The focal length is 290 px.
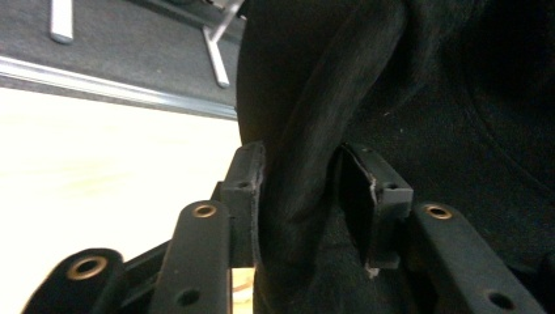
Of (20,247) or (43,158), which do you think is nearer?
(20,247)

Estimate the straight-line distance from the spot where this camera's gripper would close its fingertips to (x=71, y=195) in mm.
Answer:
293

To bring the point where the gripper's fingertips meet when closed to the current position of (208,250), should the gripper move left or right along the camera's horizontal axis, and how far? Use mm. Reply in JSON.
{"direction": "left", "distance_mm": 24}

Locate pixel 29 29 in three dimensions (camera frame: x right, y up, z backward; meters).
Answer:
(-0.925, 0.477, -1.053)

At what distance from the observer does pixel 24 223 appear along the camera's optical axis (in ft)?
0.853

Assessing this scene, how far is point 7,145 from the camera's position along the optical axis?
284mm

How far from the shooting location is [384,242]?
0.078 metres

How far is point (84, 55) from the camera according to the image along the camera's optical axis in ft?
3.746

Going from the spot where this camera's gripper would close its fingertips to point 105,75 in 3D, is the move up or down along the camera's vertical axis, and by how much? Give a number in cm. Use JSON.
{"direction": "up", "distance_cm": 34.3}

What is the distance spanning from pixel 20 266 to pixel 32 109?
17.5cm

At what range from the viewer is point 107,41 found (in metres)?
1.260

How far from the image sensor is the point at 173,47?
152.3 cm

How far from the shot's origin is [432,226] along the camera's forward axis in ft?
0.212

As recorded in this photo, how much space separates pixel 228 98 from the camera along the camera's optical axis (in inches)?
62.21

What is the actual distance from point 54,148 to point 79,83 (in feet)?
3.058

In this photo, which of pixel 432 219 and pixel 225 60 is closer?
pixel 432 219

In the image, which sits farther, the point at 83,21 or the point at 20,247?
the point at 83,21

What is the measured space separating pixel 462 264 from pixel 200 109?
4.667 feet

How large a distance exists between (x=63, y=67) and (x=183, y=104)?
466mm

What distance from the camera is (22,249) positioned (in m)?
0.250

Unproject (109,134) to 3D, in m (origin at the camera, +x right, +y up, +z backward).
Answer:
(-0.214, 0.030, -0.360)

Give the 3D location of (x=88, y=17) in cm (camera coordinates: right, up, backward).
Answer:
(-84.9, 62.7, -126.3)

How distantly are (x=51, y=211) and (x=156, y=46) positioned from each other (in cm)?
138.1

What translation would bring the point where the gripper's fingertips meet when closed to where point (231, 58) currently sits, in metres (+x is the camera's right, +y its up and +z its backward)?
(-0.311, 0.648, -1.719)

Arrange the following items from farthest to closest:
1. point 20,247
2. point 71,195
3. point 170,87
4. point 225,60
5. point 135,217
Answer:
point 225,60
point 170,87
point 135,217
point 71,195
point 20,247

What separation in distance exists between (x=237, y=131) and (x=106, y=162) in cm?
23.1

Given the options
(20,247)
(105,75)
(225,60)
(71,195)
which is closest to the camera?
(20,247)
